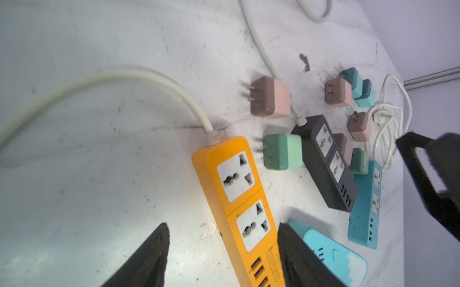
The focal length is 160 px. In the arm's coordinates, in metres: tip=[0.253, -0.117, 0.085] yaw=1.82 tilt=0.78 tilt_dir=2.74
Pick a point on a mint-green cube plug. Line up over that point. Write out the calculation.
Mint-green cube plug: pixel (282, 152)
Spot straight below the gripper: (186, 207)
Gap right in the image: about 0.106 m
Gap up in the image: about 0.050 m
Image right, in the arm's axes = (cos(yaw), sin(yaw)) = (cos(1.82), sin(1.82)) = (-0.247, 0.969)
Image up, in the arm's axes = (-sin(yaw), cos(yaw)) = (-0.969, -0.247)
Move = gap right * image right + gap up * image up = 0.106 * (-0.247, 0.969) + 0.050 * (-0.969, -0.247) = (-0.075, 0.090) m
New position = tip + move = (0.253, -0.117) + (-0.075, 0.090) = (0.178, -0.027) m
Distance to move = sqrt((-0.075)^2 + 0.090^2) = 0.117 m
Lined up to begin with (within 0.02 m)? 0.117 >= 0.02, so no
